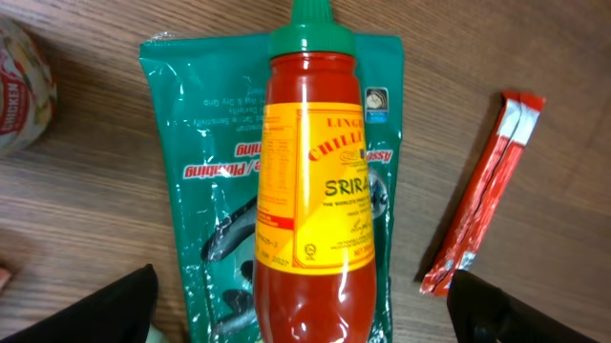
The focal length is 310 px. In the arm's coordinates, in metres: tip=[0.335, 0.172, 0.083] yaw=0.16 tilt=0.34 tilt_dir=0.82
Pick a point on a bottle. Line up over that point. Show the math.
Bottle: pixel (315, 265)
Where the gripper would land: (278, 234)
Gap right in the image ≈ 0.013 m
Gap up in the image ≈ -0.012 m
Image right, in the arm's axes = (cos(yaw), sin(yaw)) = (cos(0.16), sin(0.16)) = (0.987, 0.159)
Image up, in the arm's axes = (-sin(yaw), cos(yaw)) = (-0.159, 0.987)
Move = gap right × image right + gap up × image up = 0.013 × (0.987, 0.159) + (-0.012) × (-0.159, 0.987) = (0.015, -0.010) m
Target = tip + move = (0.335, 0.172) + (0.015, -0.010) = (0.350, 0.162) m
Distance to move = √(0.015² + (-0.010)²) = 0.018 m
Lined up before moving (within 0.02 m)? 0.018 < 0.02, so yes
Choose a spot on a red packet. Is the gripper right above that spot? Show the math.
Red packet: pixel (522, 108)
Where the gripper would land: (278, 234)
Gap right in the image ≈ 0.173 m
Gap up in the image ≈ 0.051 m
Image right, in the arm's axes = (cos(yaw), sin(yaw)) = (cos(0.16), sin(0.16)) = (0.987, 0.159)
Image up, in the arm's axes = (-sin(yaw), cos(yaw)) = (-0.159, 0.987)
Move = gap right × image right + gap up × image up = 0.173 × (0.987, 0.159) + 0.051 × (-0.159, 0.987) = (0.163, 0.078) m
Target = tip + move = (0.335, 0.172) + (0.163, 0.078) = (0.498, 0.250) m
Distance to move = √(0.163² + 0.078²) = 0.181 m
Lined up (within 0.02 m)? 0.181 ≥ 0.02, so no
